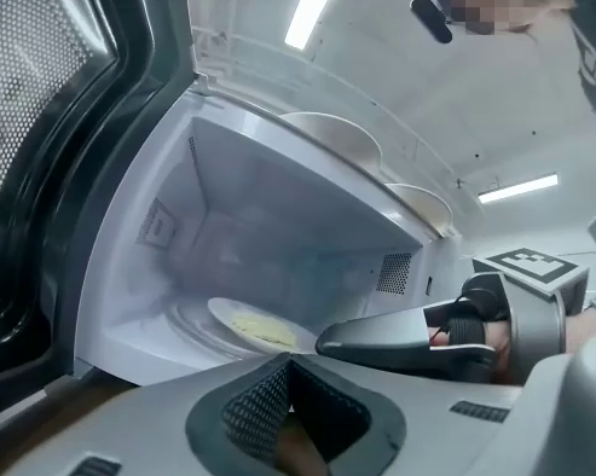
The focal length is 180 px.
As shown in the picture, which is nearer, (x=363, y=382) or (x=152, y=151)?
(x=363, y=382)

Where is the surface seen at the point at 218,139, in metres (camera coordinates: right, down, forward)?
(-0.067, -0.085, 0.141)

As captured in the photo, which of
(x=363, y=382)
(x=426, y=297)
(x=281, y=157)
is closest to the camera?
(x=363, y=382)

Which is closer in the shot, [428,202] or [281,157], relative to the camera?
[281,157]

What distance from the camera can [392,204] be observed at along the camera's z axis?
0.613 feet

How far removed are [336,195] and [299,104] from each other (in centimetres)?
285.6

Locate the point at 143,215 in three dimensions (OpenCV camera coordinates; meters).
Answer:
(-0.109, -0.018, 0.106)

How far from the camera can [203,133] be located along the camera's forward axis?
13.6 cm

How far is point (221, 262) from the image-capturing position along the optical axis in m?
0.357

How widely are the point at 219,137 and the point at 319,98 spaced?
289.3cm

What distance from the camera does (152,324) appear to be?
12.7cm

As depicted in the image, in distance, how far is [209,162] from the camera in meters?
0.176

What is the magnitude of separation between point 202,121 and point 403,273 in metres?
0.269

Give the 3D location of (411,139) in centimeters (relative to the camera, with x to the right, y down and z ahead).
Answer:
(182.0, -162.6, 255.1)

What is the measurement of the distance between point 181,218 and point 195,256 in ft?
0.320

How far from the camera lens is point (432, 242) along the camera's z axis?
212 mm

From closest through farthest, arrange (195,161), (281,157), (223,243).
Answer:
(281,157)
(195,161)
(223,243)

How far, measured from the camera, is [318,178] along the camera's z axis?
16.0 centimetres

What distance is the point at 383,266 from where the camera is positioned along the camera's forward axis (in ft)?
0.820

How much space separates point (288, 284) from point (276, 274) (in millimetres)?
37

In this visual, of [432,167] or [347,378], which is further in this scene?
[432,167]

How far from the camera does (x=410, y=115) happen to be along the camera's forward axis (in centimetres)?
231.5
